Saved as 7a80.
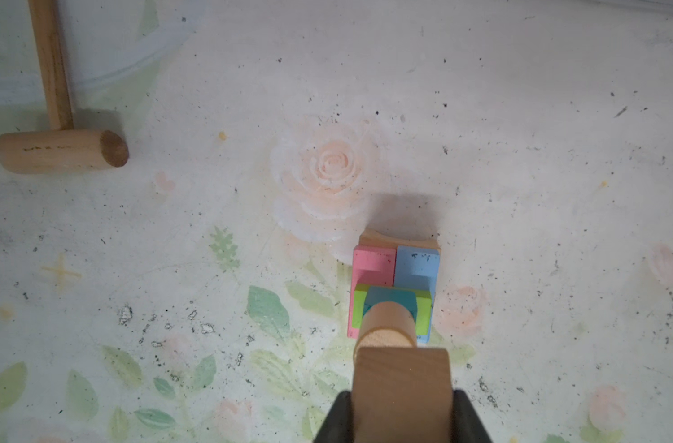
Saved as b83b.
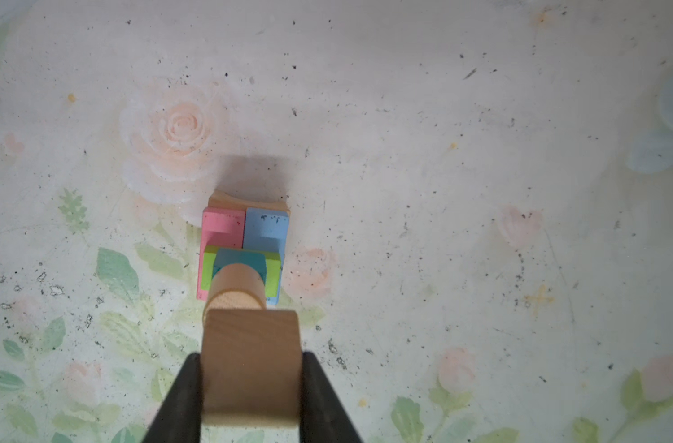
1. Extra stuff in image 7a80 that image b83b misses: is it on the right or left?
left
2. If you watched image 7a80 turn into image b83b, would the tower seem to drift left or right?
left
